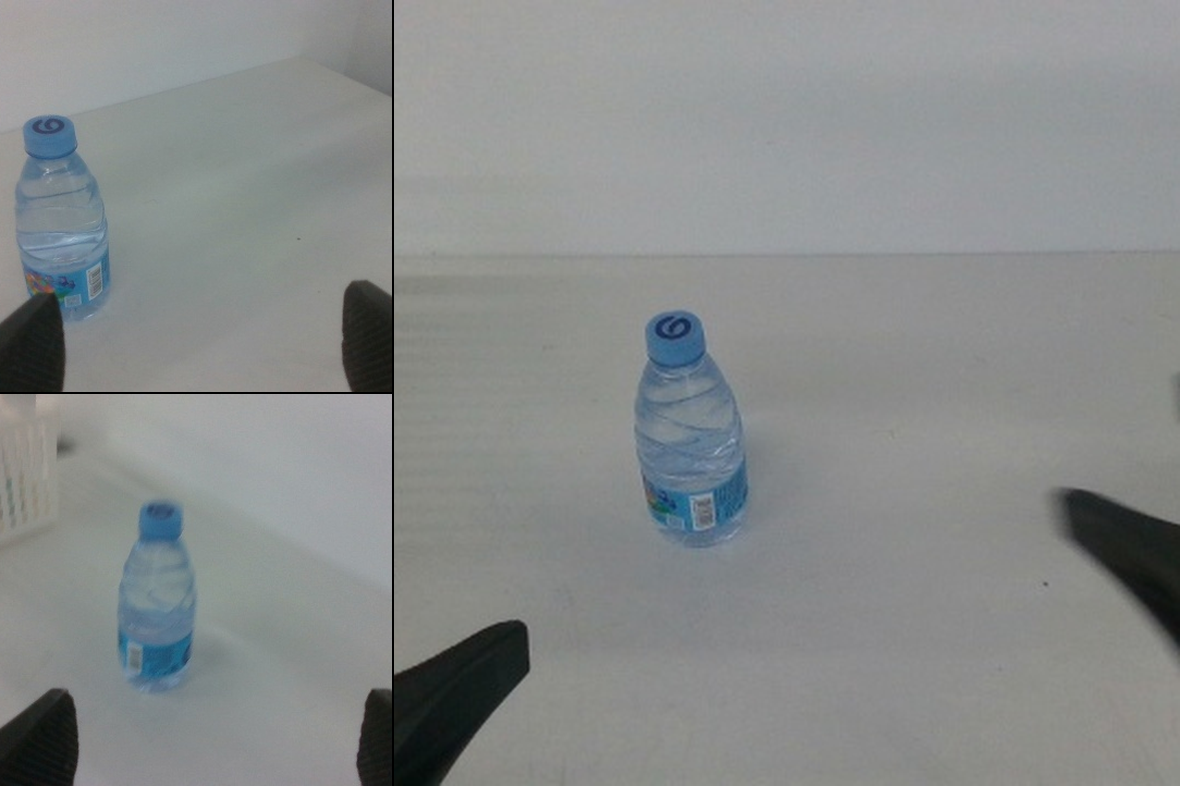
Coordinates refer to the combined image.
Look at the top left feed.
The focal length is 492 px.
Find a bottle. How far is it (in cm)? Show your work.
Location: (62, 218)
Edge pixels: (15, 219), (105, 214)
Size in the image = √((105 − 15)² + (219 − 214)²) = 90 px
Physical size ≈ 6.0 cm
Distance = focal length × physical size ÷ size in the image = 492 × 6.0 ÷ 90 = 32.8 cm
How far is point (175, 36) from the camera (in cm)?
69.4
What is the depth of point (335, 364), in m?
0.374
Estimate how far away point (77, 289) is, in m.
0.363
